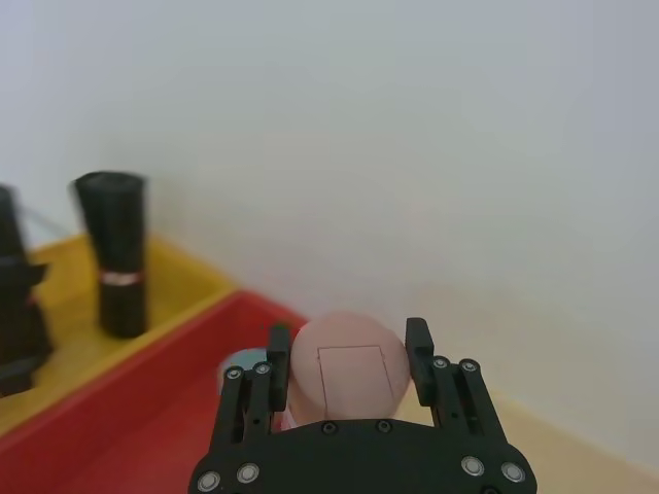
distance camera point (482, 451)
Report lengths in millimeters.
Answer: 104
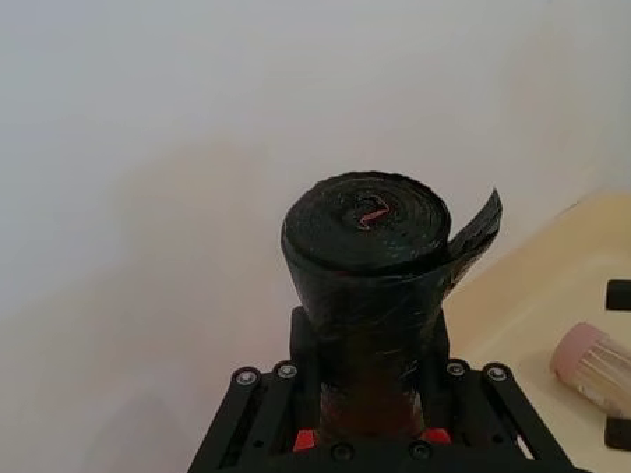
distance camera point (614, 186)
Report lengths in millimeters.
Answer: 571
